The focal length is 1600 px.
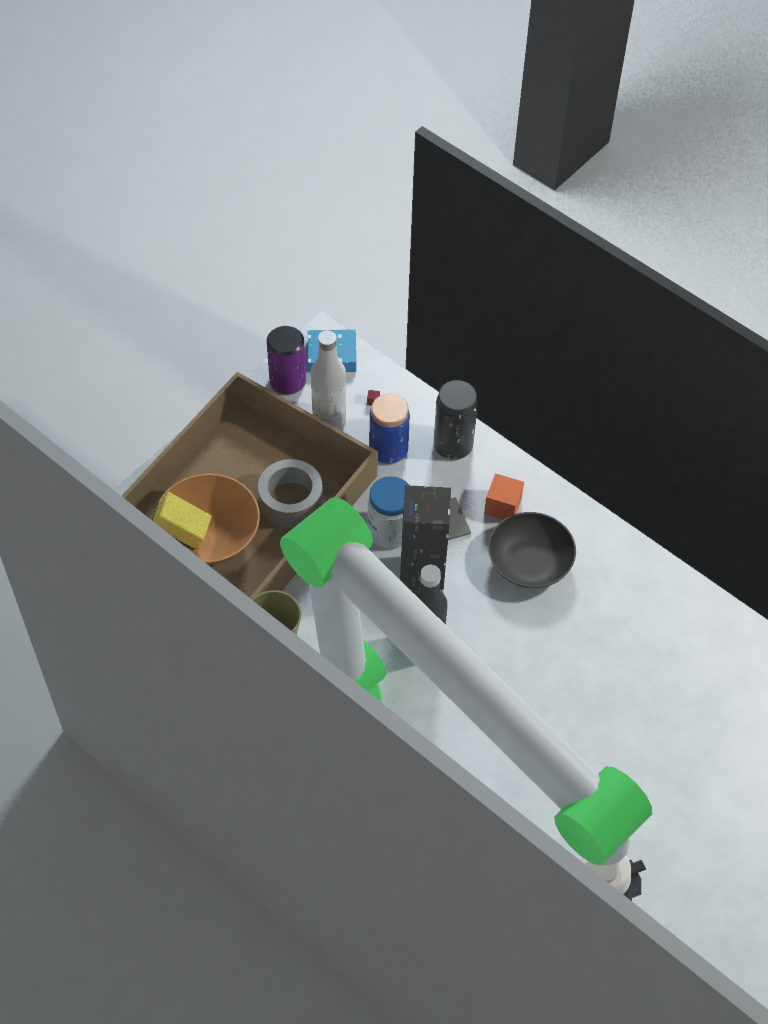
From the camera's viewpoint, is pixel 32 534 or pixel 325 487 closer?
pixel 32 534

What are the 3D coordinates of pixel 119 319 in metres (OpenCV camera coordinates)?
(-0.621, -0.452, 3.768)

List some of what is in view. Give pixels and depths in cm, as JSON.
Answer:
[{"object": "jar", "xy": [455, 420], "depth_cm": 271.0}, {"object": "bowl", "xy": [532, 549], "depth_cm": 271.1}]

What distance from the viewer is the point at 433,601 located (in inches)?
96.82

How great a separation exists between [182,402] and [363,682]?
1.378m

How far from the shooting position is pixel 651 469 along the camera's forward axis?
3.091 meters

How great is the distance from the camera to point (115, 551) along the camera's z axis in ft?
7.184

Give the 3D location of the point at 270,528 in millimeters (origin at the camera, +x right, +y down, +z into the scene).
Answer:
(-193, 28, 2728)

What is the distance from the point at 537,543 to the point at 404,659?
31.6 centimetres

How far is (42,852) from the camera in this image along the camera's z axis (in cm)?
305.6

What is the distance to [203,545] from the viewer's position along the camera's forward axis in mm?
2703

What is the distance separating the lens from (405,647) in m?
2.120

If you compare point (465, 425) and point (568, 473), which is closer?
point (465, 425)

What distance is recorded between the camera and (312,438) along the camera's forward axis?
9.243ft

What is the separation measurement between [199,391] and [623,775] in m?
1.869

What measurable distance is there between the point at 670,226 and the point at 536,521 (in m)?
1.497

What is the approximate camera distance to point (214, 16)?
14.259ft

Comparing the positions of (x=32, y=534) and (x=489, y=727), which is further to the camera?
(x=32, y=534)
